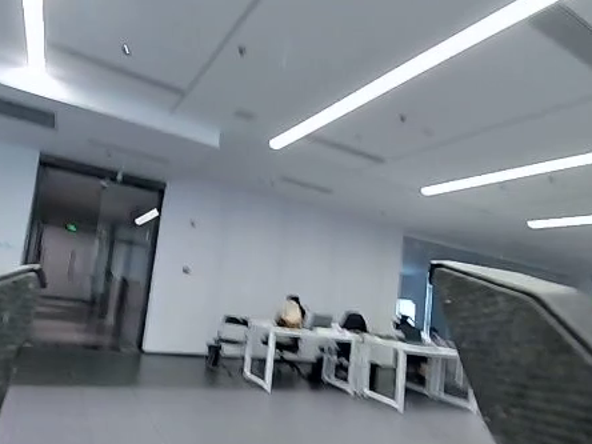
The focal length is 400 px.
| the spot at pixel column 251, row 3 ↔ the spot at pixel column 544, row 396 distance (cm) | 267 |
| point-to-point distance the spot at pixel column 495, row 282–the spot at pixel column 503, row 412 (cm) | 3 |
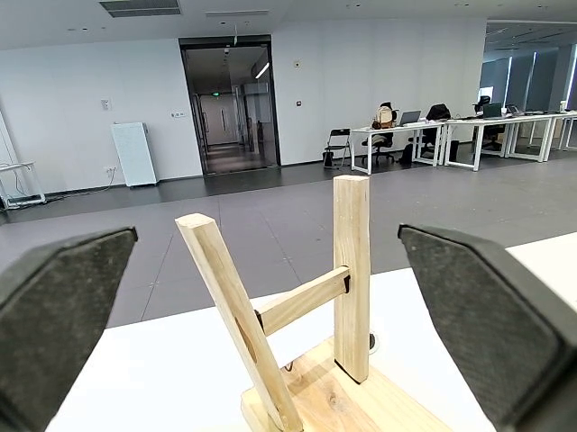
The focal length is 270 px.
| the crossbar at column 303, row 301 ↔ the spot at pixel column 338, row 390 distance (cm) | 12 |
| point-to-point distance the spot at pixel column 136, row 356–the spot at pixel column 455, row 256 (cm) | 44 |
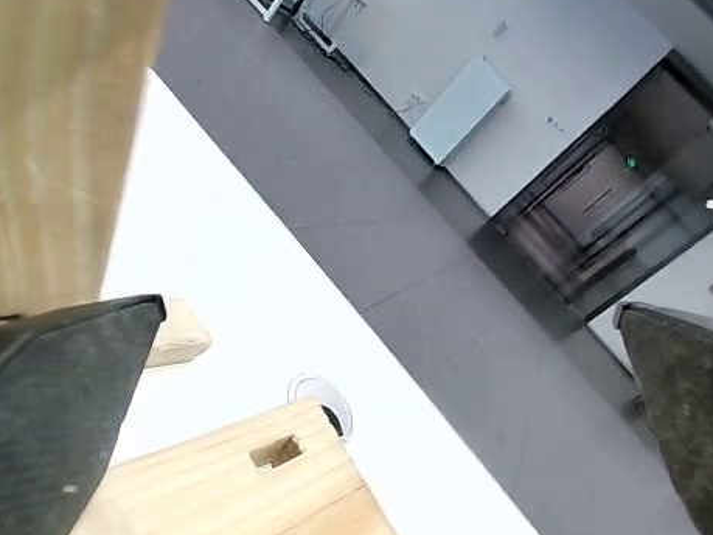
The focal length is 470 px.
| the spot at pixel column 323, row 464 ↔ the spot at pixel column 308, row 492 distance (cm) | 2 |
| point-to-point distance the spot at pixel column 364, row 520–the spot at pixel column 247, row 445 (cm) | 7 |
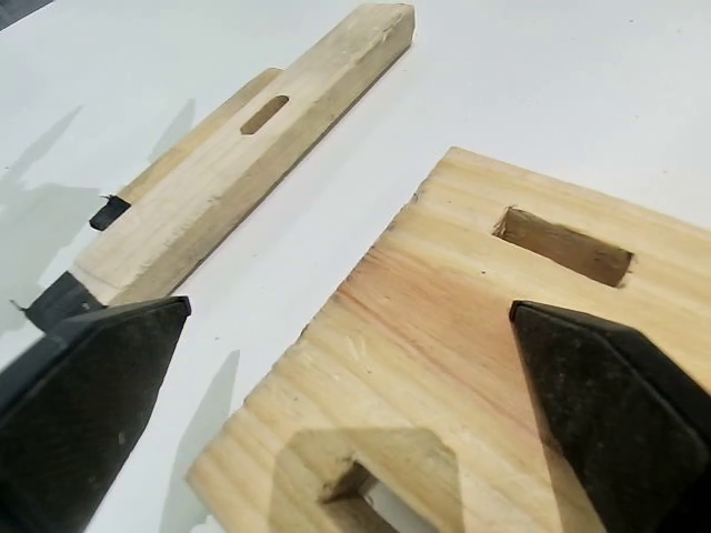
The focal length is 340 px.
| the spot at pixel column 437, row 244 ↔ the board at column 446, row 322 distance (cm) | 3 |
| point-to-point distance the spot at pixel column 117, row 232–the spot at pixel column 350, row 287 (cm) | 12 |
